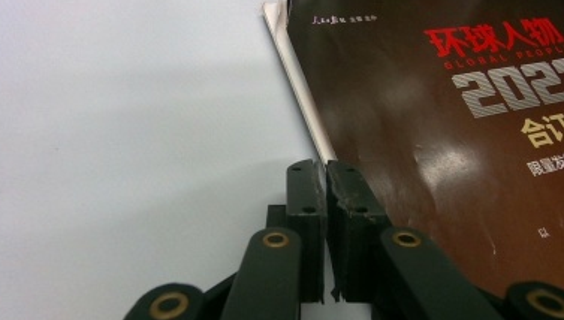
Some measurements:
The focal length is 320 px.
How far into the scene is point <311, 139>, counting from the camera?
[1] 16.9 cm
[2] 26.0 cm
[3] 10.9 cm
3
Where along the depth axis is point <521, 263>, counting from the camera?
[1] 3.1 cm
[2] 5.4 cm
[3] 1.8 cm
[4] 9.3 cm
4
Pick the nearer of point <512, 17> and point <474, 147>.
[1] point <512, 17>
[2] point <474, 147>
2
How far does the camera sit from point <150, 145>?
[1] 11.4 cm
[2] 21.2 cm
1
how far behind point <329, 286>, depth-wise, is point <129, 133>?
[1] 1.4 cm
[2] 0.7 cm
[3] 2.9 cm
3
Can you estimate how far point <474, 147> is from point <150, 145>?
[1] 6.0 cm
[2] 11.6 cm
2
